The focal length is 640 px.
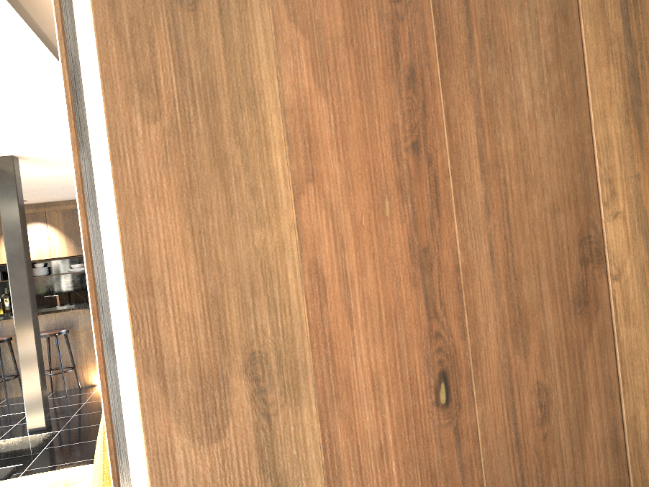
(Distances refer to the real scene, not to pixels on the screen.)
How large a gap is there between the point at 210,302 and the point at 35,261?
37.0 ft

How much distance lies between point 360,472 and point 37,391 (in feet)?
19.6

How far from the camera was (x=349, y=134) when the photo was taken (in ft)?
3.80

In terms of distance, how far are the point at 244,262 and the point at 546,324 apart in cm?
59

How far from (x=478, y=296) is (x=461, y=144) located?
0.94ft

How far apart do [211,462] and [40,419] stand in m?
5.93

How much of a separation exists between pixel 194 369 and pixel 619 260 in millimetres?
838

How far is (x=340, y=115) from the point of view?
1.16 metres

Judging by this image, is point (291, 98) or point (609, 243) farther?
point (609, 243)

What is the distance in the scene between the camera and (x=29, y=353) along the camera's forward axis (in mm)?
6275

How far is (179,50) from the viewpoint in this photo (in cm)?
111

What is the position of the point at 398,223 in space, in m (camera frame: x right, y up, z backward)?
(0.14, 0.04, -1.17)

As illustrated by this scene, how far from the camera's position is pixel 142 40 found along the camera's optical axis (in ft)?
3.62

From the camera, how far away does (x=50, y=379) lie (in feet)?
26.9

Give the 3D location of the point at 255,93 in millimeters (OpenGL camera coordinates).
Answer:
(-121, 266, -1133)

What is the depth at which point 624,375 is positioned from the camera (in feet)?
4.08

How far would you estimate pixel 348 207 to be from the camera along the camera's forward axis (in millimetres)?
1157

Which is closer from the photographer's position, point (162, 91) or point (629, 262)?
point (162, 91)

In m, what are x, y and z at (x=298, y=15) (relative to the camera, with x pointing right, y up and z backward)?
(-0.05, 0.41, -1.15)

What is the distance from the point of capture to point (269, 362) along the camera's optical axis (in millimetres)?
1131
